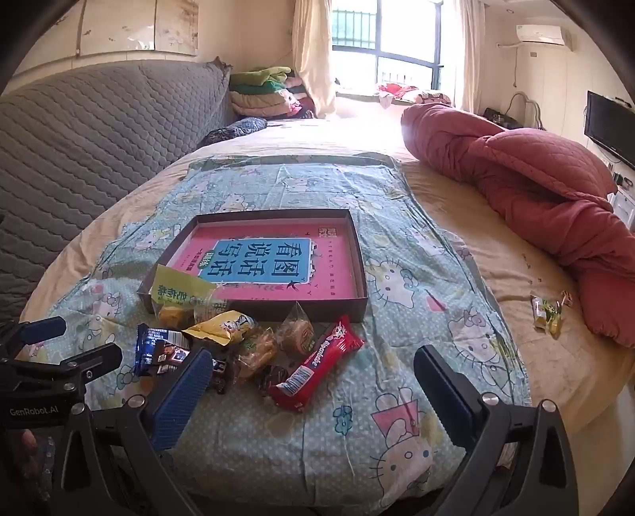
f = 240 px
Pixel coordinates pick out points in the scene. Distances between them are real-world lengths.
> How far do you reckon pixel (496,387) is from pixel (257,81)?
2.11 m
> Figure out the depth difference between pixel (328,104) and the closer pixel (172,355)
1.81 m
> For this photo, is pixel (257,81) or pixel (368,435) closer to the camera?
pixel (368,435)
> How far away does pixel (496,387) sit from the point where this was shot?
0.20 m
